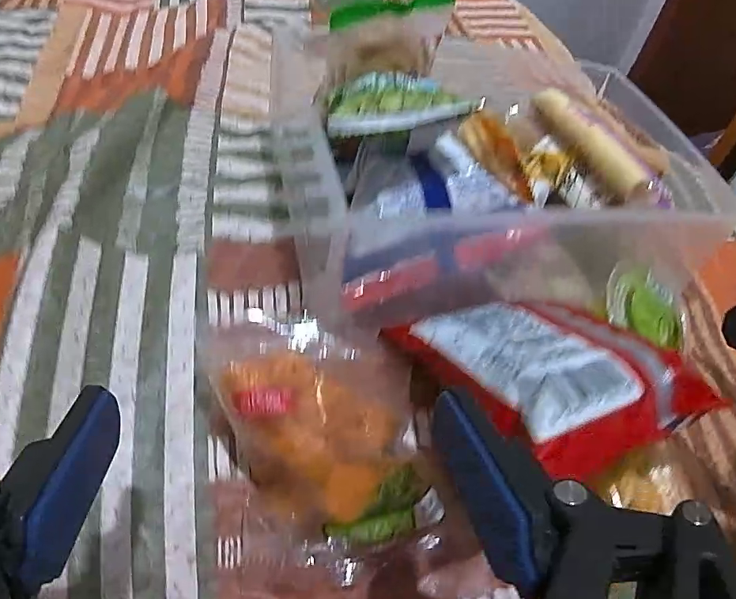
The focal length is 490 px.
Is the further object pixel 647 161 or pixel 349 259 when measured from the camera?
pixel 647 161

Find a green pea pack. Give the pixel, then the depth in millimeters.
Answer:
(389, 101), 171 millimeters

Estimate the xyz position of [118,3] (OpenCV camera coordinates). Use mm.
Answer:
(-275, -342, 428)

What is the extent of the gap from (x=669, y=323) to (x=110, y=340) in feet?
0.83

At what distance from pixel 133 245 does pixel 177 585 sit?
0.513ft

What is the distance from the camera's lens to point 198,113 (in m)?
0.28

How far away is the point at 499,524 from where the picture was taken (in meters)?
0.08

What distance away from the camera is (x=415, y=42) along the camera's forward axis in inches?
8.39

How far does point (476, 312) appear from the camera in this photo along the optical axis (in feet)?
0.60

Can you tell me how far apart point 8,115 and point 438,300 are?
0.41m

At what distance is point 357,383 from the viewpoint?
16.7cm

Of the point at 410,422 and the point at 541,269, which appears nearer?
the point at 410,422

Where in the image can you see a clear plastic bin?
(579,244)

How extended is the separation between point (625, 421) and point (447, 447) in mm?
55

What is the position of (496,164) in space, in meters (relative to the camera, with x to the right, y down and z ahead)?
(0.062, -0.061, 0.217)

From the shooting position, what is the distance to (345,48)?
0.668 feet

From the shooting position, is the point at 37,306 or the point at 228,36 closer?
the point at 37,306

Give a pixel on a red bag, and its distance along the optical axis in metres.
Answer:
(555, 378), 0.126 metres

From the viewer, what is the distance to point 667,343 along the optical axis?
19.5 cm

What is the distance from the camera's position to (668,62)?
5.630 ft
